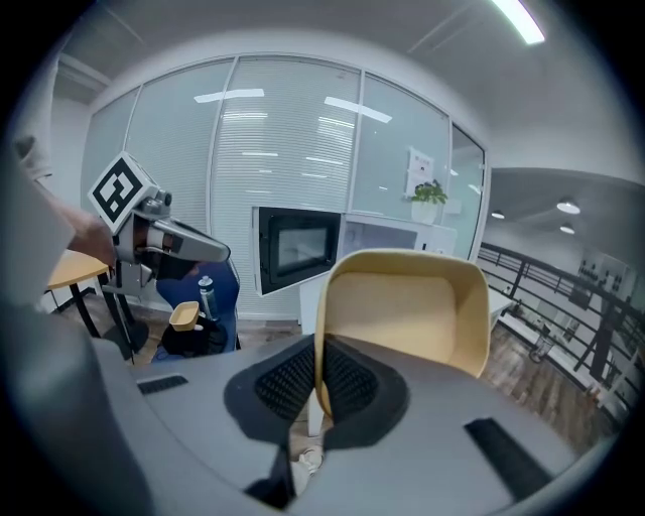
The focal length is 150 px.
The real-world distance between the container located at (403, 313) and the spot at pixel (261, 213) is approximately 14 inches.
The z-distance from the camera to the spot at pixel (199, 310) is 23 inches.
Measured from the camera, the container located at (403, 313) is 6 inches away.
The image puts the spot at pixel (436, 223) at a depth of 56 inches.
From the viewpoint of this photo, the spot at pixel (261, 213) is 13 inches away.
Taking the spot at pixel (434, 192) as the reference, the spot at pixel (378, 188) is farther away by 30 inches.
